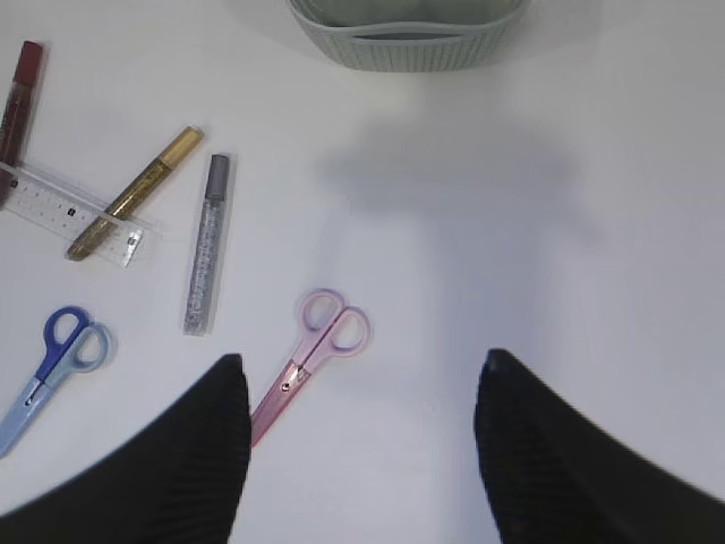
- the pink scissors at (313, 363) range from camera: 38.5 cm
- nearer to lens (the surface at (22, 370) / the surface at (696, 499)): the surface at (696, 499)
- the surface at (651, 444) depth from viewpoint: 36.4 cm
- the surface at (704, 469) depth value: 36.0 cm
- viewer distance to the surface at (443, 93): 39.9 cm
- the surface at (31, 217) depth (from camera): 40.9 cm
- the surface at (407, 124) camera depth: 39.9 cm
